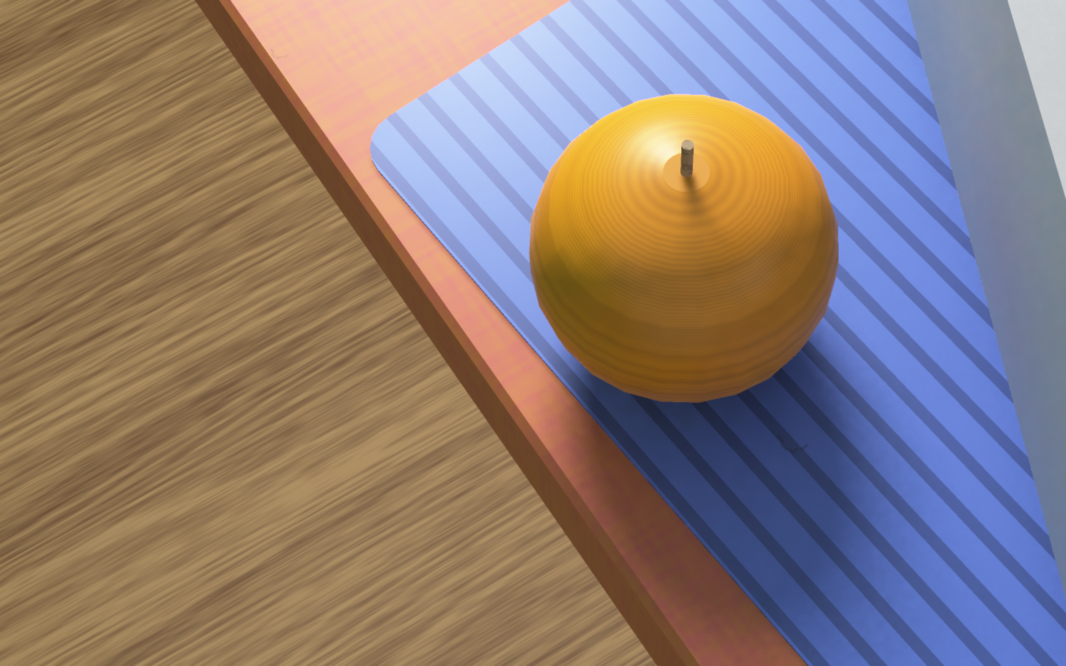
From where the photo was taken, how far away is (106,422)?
1.382 metres

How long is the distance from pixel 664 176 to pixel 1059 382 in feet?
0.300

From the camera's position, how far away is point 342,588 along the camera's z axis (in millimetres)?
1321

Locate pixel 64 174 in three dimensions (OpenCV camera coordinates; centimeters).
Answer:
(-32.3, -10.9, 147.4)

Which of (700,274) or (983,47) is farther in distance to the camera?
(983,47)

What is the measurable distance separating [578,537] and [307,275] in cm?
95.8

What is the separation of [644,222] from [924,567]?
0.099 metres

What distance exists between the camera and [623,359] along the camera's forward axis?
0.446 metres

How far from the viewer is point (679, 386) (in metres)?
0.451

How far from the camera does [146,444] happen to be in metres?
1.373

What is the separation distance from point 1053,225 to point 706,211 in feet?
0.227

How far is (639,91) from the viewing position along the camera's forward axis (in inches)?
20.59

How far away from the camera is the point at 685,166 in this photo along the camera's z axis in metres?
0.434

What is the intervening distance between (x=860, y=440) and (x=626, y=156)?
88 millimetres

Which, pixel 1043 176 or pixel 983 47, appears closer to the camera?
pixel 1043 176

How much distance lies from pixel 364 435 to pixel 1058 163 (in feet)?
3.209

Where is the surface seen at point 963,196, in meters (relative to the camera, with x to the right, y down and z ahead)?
(0.101, -0.032, 0.500)

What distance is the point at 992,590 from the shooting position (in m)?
0.458

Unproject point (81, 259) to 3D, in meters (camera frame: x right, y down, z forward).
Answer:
(-0.305, -0.050, 1.441)

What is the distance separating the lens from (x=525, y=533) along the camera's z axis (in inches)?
52.51
